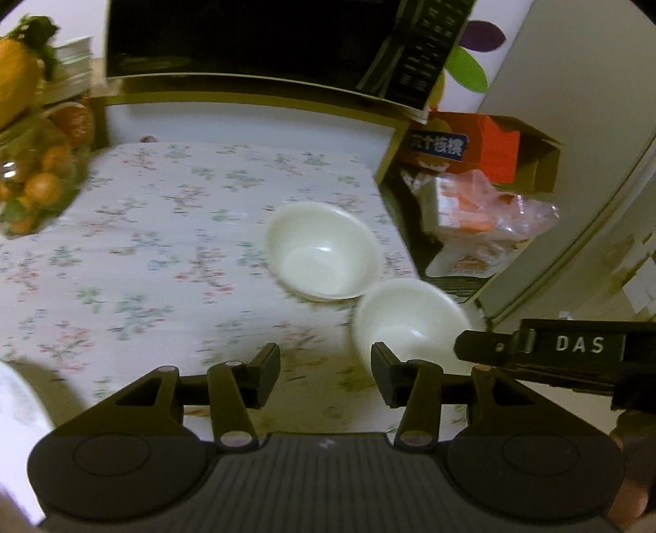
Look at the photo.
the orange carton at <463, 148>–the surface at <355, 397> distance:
51.0 centimeters.
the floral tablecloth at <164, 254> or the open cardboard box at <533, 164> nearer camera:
The floral tablecloth.
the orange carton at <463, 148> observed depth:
51.3 centimeters.
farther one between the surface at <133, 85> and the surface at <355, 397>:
The surface at <133, 85>.
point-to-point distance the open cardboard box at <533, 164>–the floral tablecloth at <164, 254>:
73.7 centimeters.
